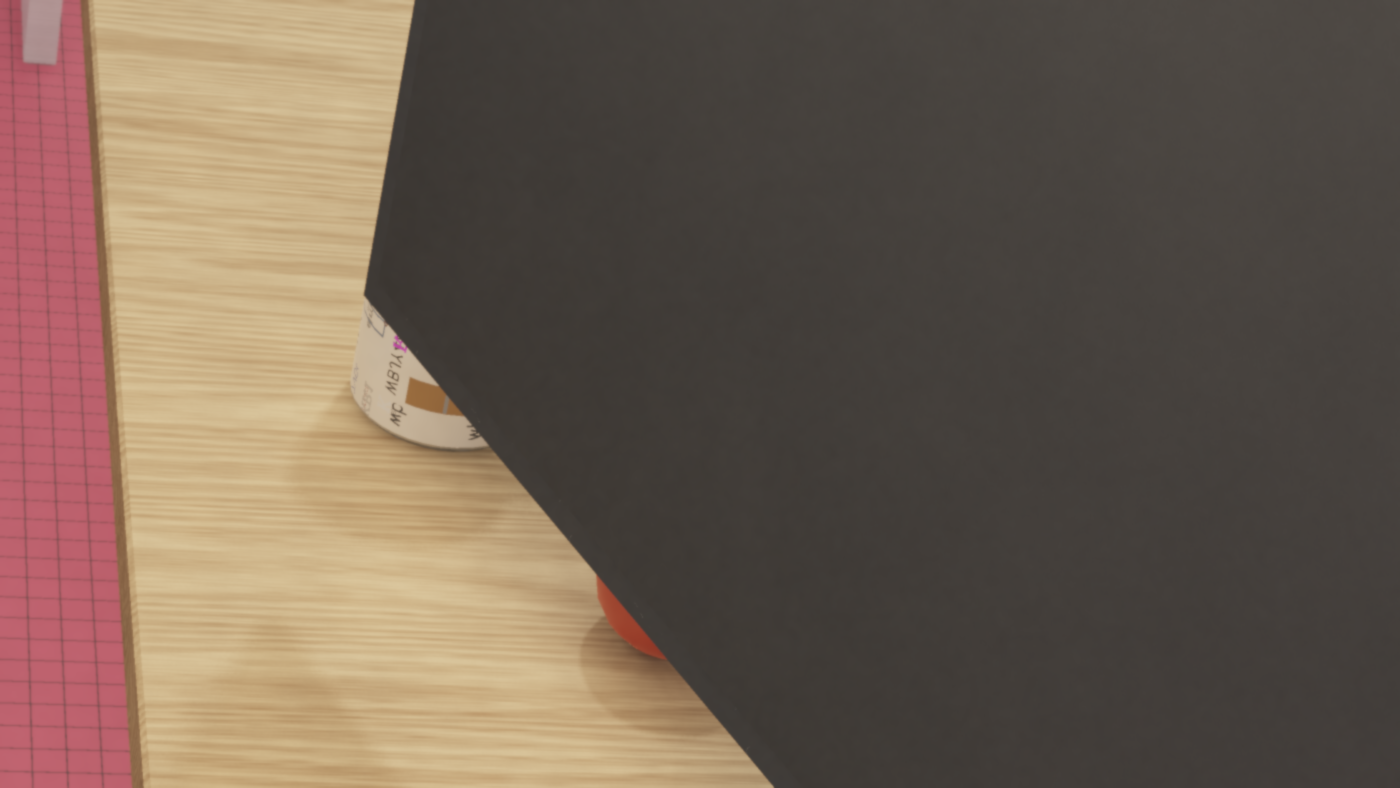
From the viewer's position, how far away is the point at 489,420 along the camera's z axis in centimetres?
105.0

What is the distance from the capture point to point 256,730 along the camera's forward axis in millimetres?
1064

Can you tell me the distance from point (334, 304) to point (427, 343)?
222 mm

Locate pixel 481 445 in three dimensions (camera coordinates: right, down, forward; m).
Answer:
(-0.086, 0.020, 1.221)

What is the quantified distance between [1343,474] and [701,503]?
0.275 m

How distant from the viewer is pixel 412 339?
1.088m

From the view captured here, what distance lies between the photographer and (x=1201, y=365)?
748mm

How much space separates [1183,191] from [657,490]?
0.880ft

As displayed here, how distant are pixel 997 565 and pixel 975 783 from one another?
0.065 metres

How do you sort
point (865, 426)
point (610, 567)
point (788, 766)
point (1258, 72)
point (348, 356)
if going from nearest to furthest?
point (1258, 72) < point (865, 426) < point (788, 766) < point (610, 567) < point (348, 356)

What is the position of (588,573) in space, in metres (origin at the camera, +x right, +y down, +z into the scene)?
(-0.042, 0.068, 1.176)

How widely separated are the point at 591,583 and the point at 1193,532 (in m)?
0.443

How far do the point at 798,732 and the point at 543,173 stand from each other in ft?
0.664

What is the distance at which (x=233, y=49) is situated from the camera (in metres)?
1.453

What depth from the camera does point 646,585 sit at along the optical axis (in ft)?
3.216

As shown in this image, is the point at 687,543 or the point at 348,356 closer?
the point at 687,543

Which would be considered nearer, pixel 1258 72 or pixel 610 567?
pixel 1258 72

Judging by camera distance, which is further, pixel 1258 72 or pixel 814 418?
pixel 814 418

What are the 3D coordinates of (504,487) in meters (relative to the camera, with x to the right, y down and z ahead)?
(-0.076, 0.036, 1.210)

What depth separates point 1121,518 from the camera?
2.566 feet

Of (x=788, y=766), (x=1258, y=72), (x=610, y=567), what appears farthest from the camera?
(x=610, y=567)

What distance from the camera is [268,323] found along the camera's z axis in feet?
4.168

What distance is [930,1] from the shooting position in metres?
0.814
